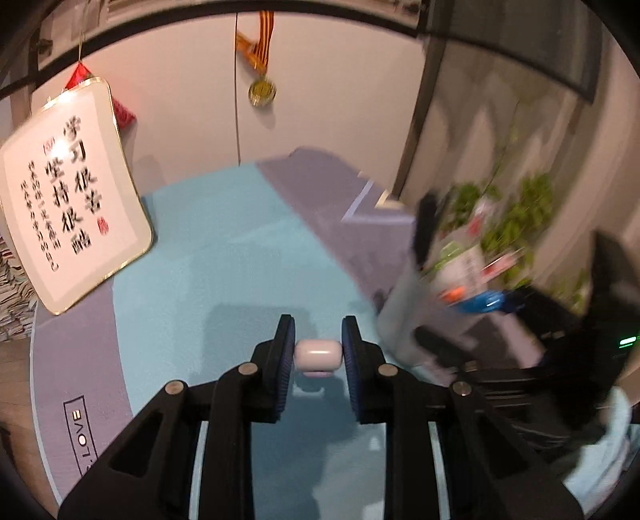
Query: What's the depth of the spot at pixel (429, 341) in this frame?
(A) 144 millimetres
(B) 100 millimetres
Result: A
Query: What's the depth of the spot at pixel (229, 413) in this frame?
(A) 55 millimetres
(B) 96 millimetres
Result: A
Query: What's the depth of the spot at pixel (334, 243) in this frame?
(A) 529 millimetres
(B) 157 millimetres
(C) 973 millimetres
(D) 288 millimetres
Result: D
Query: What's the depth of the spot at pixel (444, 429) in this frame?
(A) 85 millimetres
(B) 58 millimetres
(C) 125 millimetres
(D) 185 millimetres
Result: B
Query: What's the depth of the spot at pixel (281, 111) in this frame?
(A) 501 millimetres
(B) 967 millimetres
Result: A
Query: What's the depth of the spot at pixel (478, 356) in this frame?
(A) 198 millimetres
(B) 301 millimetres
Result: A
